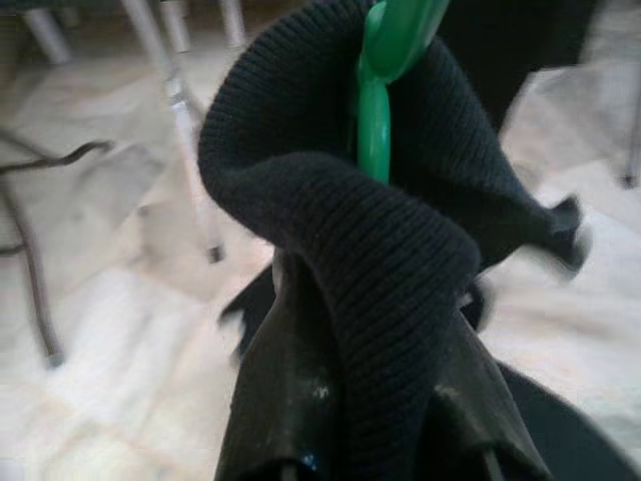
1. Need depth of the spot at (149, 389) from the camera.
about 0.73 m
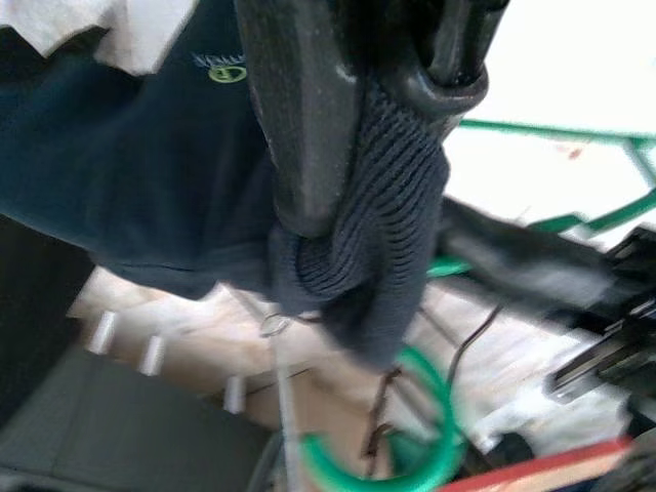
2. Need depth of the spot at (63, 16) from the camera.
about 0.76 m
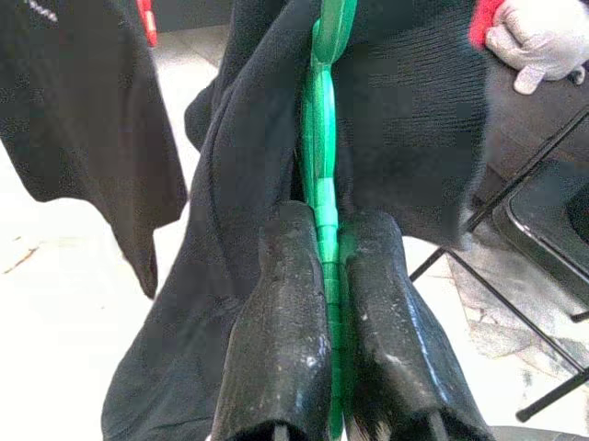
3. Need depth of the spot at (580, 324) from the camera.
about 1.07 m
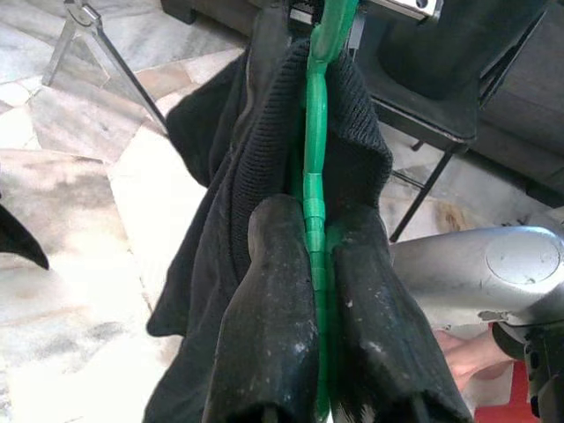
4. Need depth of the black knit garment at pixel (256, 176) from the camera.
about 0.12 m
